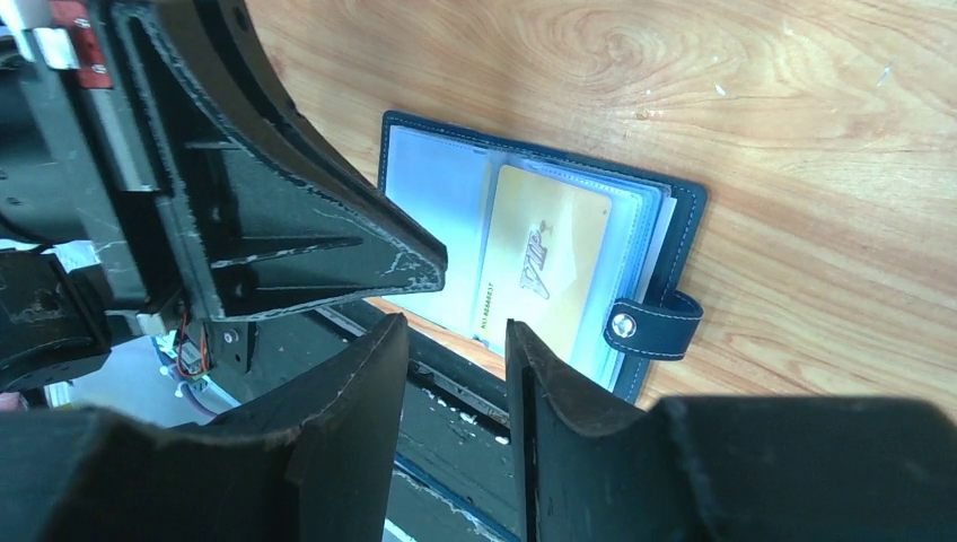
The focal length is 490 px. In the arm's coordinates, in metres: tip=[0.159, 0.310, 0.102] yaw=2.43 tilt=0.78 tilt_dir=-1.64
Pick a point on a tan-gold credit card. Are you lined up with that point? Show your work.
Tan-gold credit card: pixel (550, 215)
Going straight down, the gripper lands at: (547, 268)
Offset right in the image ~ 0.001 m
Offset up in the image ~ 0.023 m
Image right, in the arm's axes = (cos(yaw), sin(yaw)) = (cos(2.43), sin(2.43)) = (-0.757, 0.653)
Image up, in the arm's axes = (-sin(yaw), cos(yaw)) = (-0.653, -0.757)
Move = offset right * image right + offset up * image up = 0.001 * (-0.757, 0.653) + 0.023 * (-0.653, -0.757) = (-0.016, -0.017) m
Goal = tip + move = (0.159, 0.310) + (-0.016, -0.017) = (0.143, 0.293) m
Distance to move = sqrt((-0.016)**2 + (-0.017)**2) = 0.023 m
Lined up (within 0.02 m)? 0.023 >= 0.02, so no
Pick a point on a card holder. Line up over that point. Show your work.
Card holder: pixel (437, 151)
Going straight down, the gripper lands at: (547, 268)
Offset right in the image ~ -0.060 m
Offset up in the image ~ 0.048 m
Image right, in the arm's axes = (cos(yaw), sin(yaw)) = (cos(2.43), sin(2.43)) = (-0.757, 0.653)
Image up, in the arm's axes = (-sin(yaw), cos(yaw)) = (-0.653, -0.757)
Move = offset right * image right + offset up * image up = -0.060 * (-0.757, 0.653) + 0.048 * (-0.653, -0.757) = (0.014, -0.076) m
Goal = tip + move = (0.159, 0.310) + (0.014, -0.076) = (0.173, 0.234) m
Distance to move = sqrt(0.014**2 + (-0.076)**2) = 0.077 m
Already lined up (within 0.02 m)? 0.077 >= 0.02, so no
